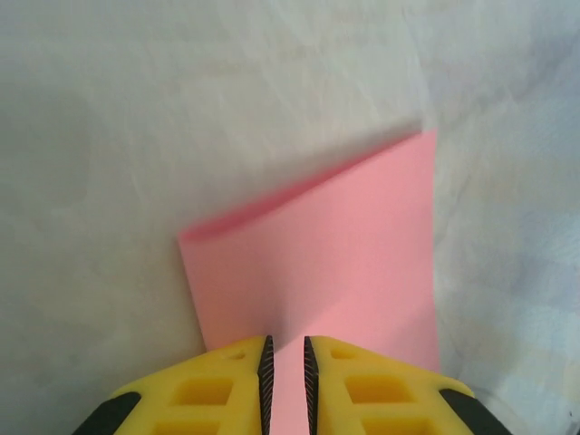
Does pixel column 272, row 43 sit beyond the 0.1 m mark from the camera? no
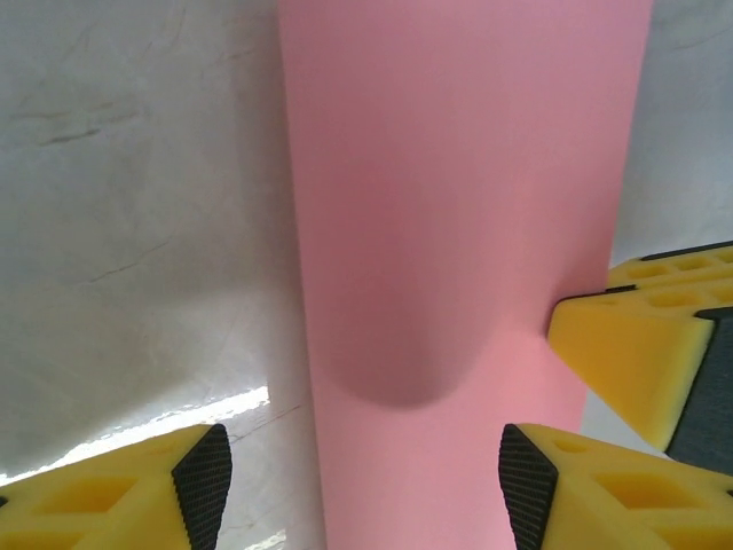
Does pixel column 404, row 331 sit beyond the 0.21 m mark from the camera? no
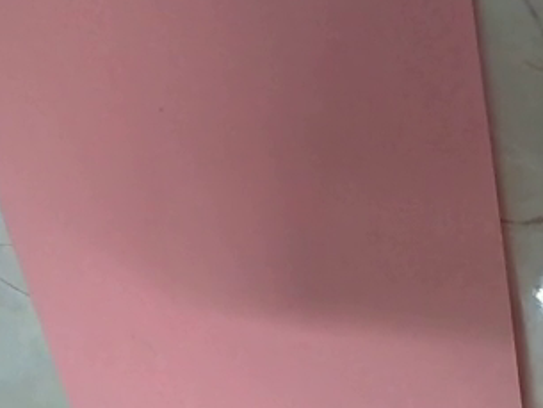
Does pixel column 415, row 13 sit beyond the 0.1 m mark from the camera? no
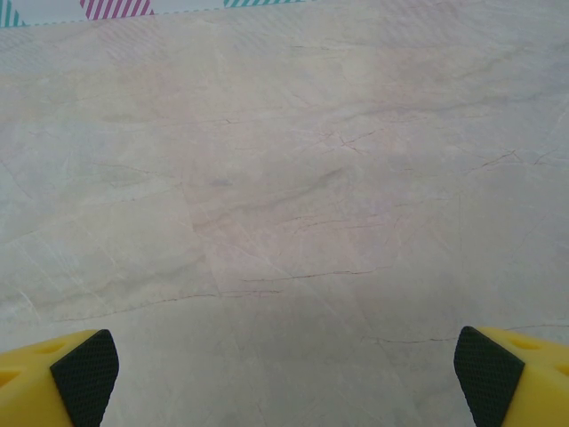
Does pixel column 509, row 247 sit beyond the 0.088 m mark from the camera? yes
